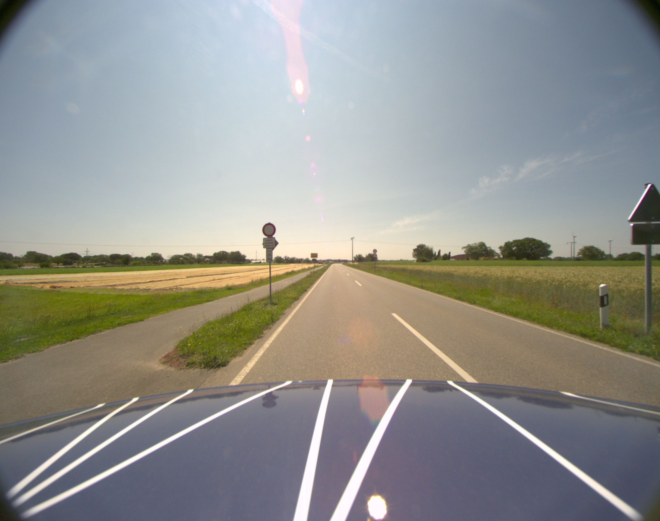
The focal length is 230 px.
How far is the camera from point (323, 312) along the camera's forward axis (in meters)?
7.74

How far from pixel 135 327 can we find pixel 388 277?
63.7 feet

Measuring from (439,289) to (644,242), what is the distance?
8.57m

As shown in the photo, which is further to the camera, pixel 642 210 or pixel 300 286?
pixel 300 286

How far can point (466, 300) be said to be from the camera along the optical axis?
9344 millimetres

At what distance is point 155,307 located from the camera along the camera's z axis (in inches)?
411

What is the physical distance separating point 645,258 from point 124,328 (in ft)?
42.3

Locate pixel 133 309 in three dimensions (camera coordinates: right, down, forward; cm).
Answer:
(-826, 207, 978)

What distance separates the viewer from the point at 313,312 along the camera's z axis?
7732 millimetres

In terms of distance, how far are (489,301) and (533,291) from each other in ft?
5.80

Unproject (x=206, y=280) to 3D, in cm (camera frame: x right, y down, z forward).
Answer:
(-1876, 304, 3546)

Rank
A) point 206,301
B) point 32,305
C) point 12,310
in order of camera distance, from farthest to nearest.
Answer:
1. point 32,305
2. point 12,310
3. point 206,301

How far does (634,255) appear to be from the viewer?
181 inches

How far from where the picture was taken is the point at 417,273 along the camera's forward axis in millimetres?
21718

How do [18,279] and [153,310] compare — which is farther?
[18,279]

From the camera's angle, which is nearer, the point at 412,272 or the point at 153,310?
the point at 153,310

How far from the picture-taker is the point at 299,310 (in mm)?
8075

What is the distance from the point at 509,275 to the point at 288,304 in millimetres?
10157

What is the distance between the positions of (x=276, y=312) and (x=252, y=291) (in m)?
10.1

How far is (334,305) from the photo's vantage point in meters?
8.92

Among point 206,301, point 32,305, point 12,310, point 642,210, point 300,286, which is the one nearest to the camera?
point 642,210

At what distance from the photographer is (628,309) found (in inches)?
247

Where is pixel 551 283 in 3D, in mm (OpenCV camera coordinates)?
(8339, 850, 8728)
